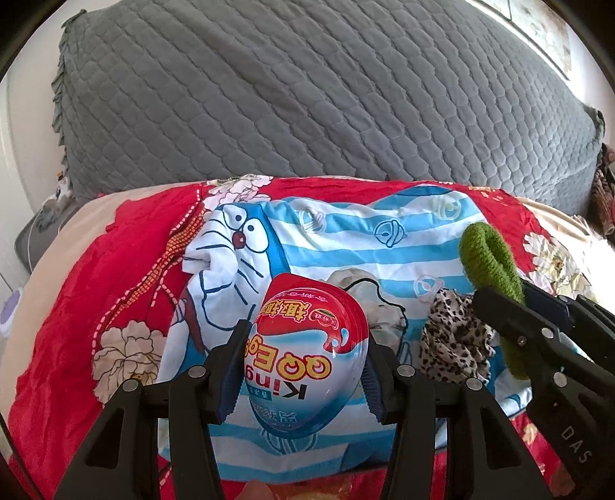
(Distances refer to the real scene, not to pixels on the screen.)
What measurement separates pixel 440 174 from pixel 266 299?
0.52 metres

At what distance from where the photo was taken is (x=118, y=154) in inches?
14.14

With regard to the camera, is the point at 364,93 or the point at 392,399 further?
the point at 364,93

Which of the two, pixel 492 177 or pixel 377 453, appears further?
pixel 492 177

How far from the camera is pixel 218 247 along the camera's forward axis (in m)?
0.20

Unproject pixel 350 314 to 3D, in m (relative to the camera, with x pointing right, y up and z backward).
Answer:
(0.018, -0.020, -0.090)

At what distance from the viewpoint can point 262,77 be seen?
1.065ft

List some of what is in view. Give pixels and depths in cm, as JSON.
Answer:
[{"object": "red floral quilt", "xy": [115, 269], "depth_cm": 21.7}, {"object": "leopard-print scrunchie", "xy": [454, 339], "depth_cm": 14.6}, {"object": "blue-striped cartoon cloth", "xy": [327, 239], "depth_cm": 24.6}, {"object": "grey quilted headboard cover", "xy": [307, 96], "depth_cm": 35.1}]

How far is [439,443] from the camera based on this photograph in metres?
0.09

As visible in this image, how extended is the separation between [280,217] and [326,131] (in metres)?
0.26

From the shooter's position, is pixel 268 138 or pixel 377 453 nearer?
pixel 377 453

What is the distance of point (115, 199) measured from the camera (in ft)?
1.20

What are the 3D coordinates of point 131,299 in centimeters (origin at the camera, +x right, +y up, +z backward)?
(-17.5, -3.7, -19.3)

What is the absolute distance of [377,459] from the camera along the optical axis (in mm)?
89

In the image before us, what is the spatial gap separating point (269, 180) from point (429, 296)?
0.963 feet

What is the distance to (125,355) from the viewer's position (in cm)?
15.3

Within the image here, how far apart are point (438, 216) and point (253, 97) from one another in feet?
1.20

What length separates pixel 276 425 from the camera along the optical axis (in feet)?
0.24
